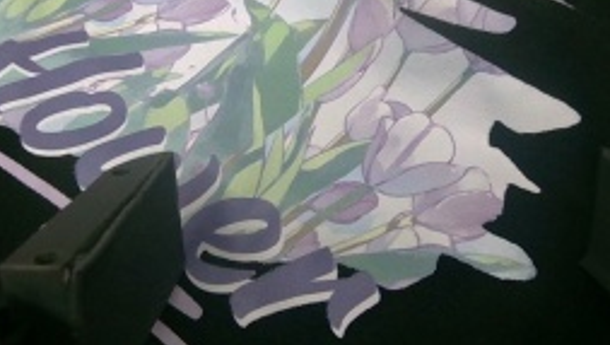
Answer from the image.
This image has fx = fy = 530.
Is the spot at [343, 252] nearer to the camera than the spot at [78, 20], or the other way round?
the spot at [343, 252]
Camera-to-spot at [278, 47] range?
about 120 millimeters
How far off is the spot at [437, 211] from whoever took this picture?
about 103 millimeters
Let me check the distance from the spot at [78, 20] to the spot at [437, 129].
about 89 millimeters
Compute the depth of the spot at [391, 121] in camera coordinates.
about 112 millimeters
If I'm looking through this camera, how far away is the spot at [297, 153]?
about 111 millimeters
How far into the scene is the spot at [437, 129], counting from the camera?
about 111 millimeters
